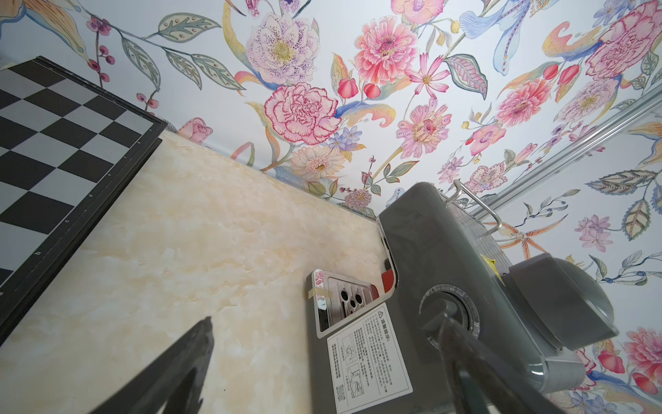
Prompt: Distance from camera to the spot at pixel (x=264, y=32): does it exceed 50 centimetres? Write 1 for yes and 0 for no.
Response: 0

Prompt: How do the spot at pixel (x=539, y=316) and the spot at pixel (x=305, y=279) compare, which is closer to the camera?
Response: spot at pixel (x=539, y=316)

Prompt: Let me know the depth of the spot at pixel (x=169, y=318). Measure in cm. Just the number.
Response: 26.5

Prompt: Can you tell me whether the spot at pixel (x=328, y=260) or the spot at pixel (x=371, y=18) is closer to the camera?
Response: spot at pixel (x=371, y=18)

